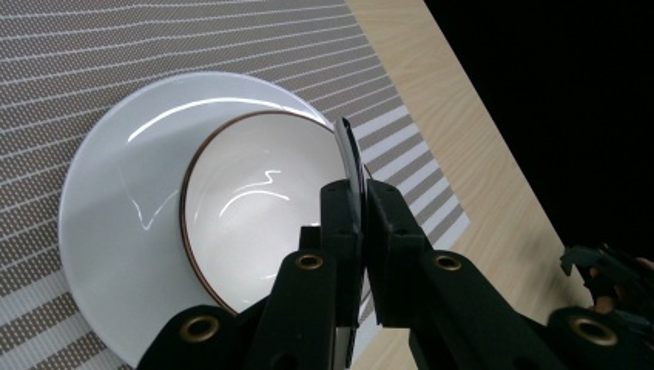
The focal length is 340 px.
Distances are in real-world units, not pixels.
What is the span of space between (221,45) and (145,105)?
9.0 centimetres

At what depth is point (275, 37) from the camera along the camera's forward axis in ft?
0.956

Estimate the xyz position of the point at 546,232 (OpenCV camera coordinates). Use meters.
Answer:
(0.307, 0.065, 0.465)

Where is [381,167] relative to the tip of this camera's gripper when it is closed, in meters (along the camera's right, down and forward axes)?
(0.042, -0.024, 0.204)

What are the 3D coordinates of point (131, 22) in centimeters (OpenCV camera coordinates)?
(-13.1, -11.0, 22.3)

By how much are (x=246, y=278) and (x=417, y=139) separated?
23.9 centimetres

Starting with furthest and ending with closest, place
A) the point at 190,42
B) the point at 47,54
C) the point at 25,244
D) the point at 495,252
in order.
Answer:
1. the point at 495,252
2. the point at 190,42
3. the point at 47,54
4. the point at 25,244

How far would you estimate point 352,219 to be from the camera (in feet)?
0.290

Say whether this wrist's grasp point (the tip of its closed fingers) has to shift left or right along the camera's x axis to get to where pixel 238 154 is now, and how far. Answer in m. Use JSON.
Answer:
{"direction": "left", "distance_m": 0.059}

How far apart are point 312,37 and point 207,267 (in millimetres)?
232

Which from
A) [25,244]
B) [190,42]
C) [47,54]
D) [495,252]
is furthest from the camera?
[495,252]

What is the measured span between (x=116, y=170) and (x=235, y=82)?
96 millimetres

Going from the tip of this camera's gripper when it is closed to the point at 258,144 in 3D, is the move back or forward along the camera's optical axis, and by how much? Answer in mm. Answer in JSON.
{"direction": "forward", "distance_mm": 73}

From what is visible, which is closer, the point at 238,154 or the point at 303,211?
the point at 238,154

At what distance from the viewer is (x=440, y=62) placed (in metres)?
0.440

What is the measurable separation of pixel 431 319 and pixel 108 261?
0.166 meters

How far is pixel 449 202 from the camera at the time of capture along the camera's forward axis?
36.0 centimetres

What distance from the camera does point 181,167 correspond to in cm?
20.7

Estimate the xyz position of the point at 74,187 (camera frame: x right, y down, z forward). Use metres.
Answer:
(-0.125, 0.001, 0.164)

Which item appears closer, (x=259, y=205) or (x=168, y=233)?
(x=168, y=233)

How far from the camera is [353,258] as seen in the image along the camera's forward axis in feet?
0.264

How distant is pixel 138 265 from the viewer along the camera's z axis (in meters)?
0.178

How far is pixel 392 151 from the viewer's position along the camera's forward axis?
0.333 meters

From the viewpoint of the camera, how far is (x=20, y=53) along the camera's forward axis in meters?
0.183

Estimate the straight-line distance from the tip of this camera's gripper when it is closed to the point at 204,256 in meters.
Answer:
0.120

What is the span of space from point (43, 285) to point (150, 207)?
0.059 meters

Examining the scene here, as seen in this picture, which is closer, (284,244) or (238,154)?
(238,154)
